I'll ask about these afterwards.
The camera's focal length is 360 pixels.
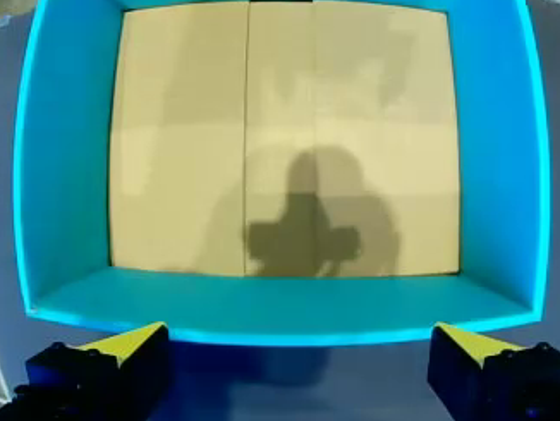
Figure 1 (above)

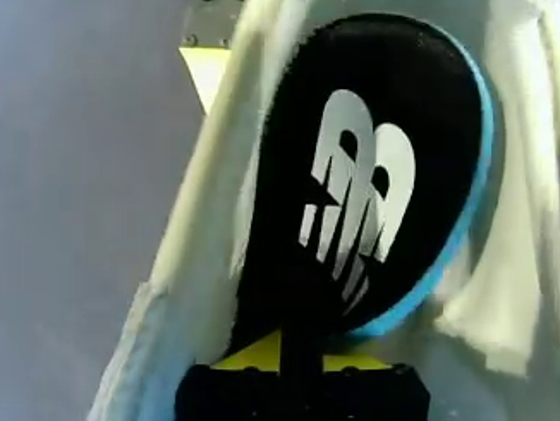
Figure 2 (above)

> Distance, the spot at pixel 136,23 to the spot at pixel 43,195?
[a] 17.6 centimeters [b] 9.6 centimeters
b
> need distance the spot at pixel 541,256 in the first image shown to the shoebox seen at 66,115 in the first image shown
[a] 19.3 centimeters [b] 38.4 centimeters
b
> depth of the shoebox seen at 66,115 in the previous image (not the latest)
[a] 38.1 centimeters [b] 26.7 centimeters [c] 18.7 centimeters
b
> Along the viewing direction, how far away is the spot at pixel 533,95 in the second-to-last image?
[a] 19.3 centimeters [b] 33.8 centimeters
a
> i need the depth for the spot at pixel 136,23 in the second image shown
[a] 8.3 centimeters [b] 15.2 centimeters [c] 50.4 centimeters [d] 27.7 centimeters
b
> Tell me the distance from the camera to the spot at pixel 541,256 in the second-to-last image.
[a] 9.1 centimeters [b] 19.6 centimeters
b
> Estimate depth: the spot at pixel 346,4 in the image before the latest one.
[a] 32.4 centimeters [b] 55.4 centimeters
a
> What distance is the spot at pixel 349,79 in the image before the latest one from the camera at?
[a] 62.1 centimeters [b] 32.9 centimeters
b
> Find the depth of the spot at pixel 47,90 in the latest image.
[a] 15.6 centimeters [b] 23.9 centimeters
a
